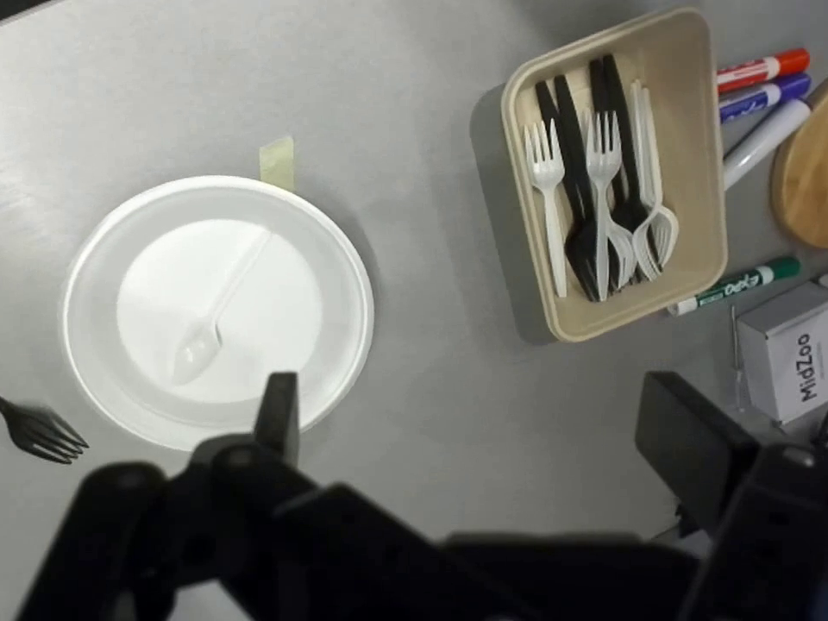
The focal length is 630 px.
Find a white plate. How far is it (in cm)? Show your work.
Pixel: (292, 336)
Opposite edges: (63, 337), (369, 281)
Apparent size = sqrt((369 - 63)^2 + (337 - 281)^2) = 311 px
Actual size: about 22.3 cm
Distance from the camera = focal length * actual size / apparent size = 630 * 22.3 / 311 = 45.2 cm
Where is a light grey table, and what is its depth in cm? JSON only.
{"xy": [418, 198], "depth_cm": 47.4}
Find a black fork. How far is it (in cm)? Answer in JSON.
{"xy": [30, 426], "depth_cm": 47.7}
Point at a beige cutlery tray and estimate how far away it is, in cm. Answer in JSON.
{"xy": [686, 285], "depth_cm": 50.2}
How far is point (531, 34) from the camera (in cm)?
44.1
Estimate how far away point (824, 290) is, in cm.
55.9
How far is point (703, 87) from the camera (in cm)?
43.7
